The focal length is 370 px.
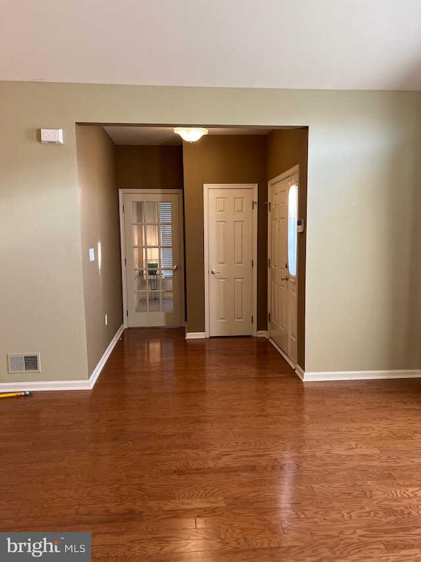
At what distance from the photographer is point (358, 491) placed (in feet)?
6.65

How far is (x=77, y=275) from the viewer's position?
129 inches

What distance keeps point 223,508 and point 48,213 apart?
260cm

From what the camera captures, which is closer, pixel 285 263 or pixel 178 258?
pixel 285 263

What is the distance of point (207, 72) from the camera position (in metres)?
2.98

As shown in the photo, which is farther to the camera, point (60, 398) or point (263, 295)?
point (263, 295)

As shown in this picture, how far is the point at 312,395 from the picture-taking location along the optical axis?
10.6 ft

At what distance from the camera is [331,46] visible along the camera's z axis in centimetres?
276

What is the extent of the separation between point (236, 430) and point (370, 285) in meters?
1.85

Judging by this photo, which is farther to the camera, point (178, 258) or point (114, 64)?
point (178, 258)

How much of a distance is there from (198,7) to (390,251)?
253cm

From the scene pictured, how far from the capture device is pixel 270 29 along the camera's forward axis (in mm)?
2584

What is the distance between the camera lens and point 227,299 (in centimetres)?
509

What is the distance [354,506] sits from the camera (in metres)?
1.91

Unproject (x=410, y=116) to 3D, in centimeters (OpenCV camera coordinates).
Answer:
(181, -148, 338)

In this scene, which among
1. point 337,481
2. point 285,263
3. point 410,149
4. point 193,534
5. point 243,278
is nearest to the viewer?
point 193,534

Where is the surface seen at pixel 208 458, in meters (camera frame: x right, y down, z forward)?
(-0.01, 1.11, 2.33)

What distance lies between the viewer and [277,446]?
2.46 m

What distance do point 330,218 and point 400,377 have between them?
1693 millimetres

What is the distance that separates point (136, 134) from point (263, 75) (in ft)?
7.20

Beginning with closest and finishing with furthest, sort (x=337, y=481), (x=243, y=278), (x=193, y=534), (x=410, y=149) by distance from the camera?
1. (x=193, y=534)
2. (x=337, y=481)
3. (x=410, y=149)
4. (x=243, y=278)

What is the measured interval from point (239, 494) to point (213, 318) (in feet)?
10.4

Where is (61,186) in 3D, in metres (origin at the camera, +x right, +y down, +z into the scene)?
(-1.27, -0.81, 3.18)
